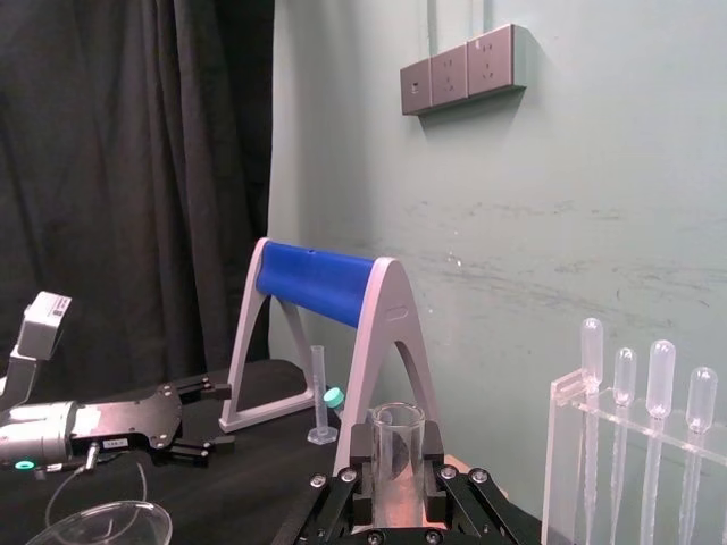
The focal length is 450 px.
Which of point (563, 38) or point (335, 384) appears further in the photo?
point (335, 384)

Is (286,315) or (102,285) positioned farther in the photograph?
(102,285)

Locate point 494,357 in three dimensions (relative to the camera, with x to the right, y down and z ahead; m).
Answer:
(0.230, 0.141, 0.814)

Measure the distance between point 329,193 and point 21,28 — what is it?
0.786 metres

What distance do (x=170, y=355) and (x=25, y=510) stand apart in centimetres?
60.3

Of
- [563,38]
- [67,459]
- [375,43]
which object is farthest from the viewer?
[375,43]

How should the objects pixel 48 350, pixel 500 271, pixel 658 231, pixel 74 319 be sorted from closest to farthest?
pixel 48 350 → pixel 658 231 → pixel 500 271 → pixel 74 319

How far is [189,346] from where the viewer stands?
1.084 metres

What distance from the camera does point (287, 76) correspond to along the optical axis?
129.5 cm

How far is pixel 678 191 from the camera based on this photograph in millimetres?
540

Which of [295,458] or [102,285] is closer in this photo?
[295,458]

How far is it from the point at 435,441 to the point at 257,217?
1155 mm

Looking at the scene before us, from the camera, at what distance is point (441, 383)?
37.03 inches

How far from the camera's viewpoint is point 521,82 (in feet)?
2.221

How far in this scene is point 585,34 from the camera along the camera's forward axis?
23.78 inches

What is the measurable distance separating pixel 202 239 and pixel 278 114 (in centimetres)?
60.0

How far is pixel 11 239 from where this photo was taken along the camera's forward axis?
106.8 centimetres

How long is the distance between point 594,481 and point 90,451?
446mm

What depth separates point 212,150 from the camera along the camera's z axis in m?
0.952

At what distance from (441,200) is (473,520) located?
777 mm

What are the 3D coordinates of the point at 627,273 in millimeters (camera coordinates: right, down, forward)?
(351, -9, 601)

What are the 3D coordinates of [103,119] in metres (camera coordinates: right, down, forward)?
(-0.650, -0.394, 1.090)

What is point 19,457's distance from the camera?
396mm
